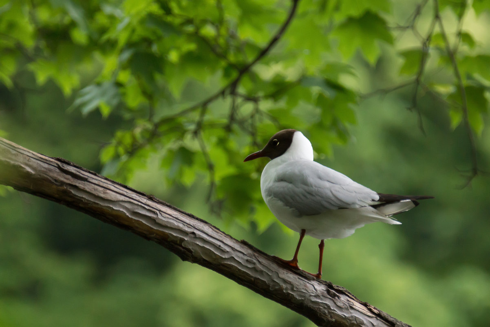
the green leaf located at column 363, row 36 grip opening (m) = 0.12
far object the bird located at column 320, row 195 vs the green leaf located at column 363, row 36 = green leaf
